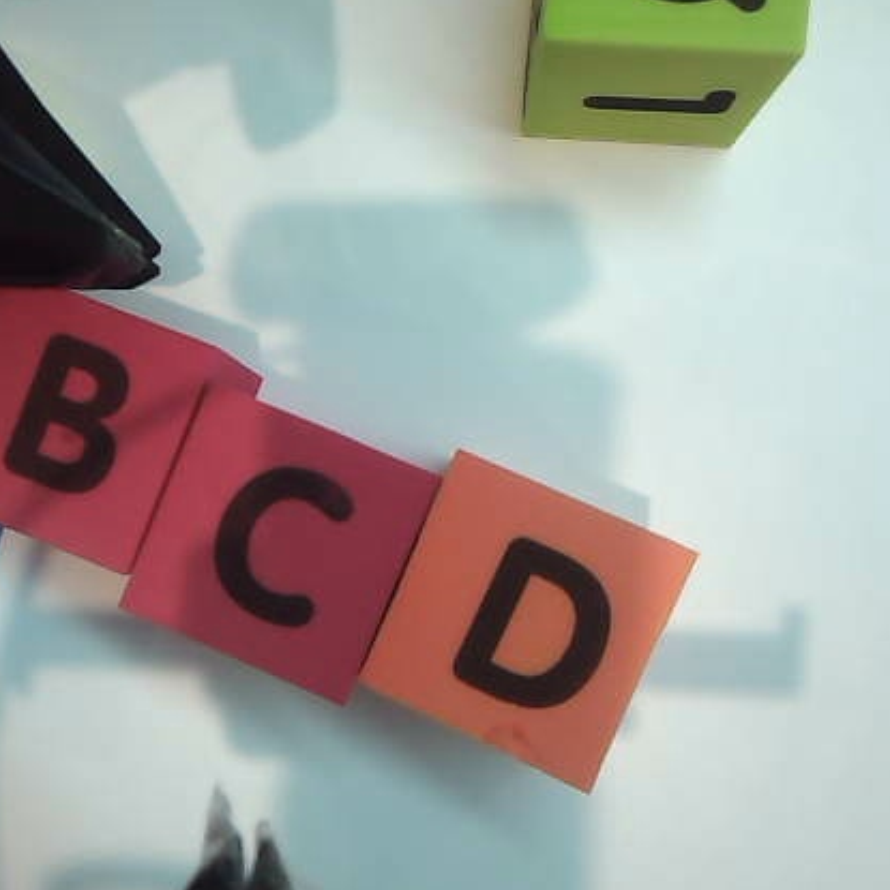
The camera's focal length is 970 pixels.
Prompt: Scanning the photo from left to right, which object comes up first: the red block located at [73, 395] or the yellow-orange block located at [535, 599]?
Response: The red block.

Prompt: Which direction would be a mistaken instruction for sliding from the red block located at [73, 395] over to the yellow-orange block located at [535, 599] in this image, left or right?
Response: Left.

